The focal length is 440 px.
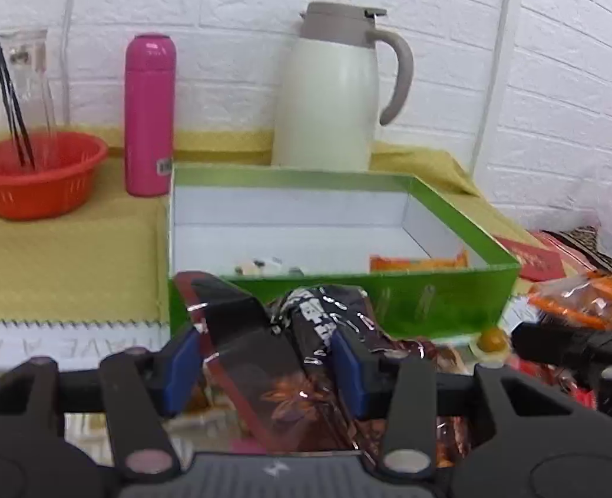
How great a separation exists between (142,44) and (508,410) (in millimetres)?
507

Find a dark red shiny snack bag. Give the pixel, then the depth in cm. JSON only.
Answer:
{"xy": [296, 366], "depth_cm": 15.1}

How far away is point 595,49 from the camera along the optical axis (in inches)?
27.56

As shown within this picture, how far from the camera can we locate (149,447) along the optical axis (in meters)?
0.063

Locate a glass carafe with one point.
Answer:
(22, 100)

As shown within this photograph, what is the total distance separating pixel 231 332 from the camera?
0.509 feet

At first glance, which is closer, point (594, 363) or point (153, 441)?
point (153, 441)

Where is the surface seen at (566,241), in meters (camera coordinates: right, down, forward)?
(0.533, -0.008, 0.786)

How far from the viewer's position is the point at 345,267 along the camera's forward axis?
439 millimetres

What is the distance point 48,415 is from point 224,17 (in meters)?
0.574

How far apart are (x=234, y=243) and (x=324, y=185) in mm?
120

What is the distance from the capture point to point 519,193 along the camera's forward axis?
0.819 meters

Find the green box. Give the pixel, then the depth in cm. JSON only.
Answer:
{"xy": [423, 304], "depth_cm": 32.5}

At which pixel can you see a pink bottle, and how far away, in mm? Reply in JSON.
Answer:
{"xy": [149, 112], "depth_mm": 479}

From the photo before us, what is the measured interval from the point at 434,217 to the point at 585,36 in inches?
24.20

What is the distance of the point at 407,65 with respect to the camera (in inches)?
18.42

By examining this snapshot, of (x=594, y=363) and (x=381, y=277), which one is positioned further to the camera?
(x=381, y=277)

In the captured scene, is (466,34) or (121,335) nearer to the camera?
(121,335)

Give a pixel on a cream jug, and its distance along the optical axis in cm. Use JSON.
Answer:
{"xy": [343, 95], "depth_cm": 50.2}

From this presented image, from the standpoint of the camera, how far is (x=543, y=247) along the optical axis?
54.9cm

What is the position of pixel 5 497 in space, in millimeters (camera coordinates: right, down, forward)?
(-41, 36, 43)

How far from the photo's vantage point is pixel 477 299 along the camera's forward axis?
33.9cm
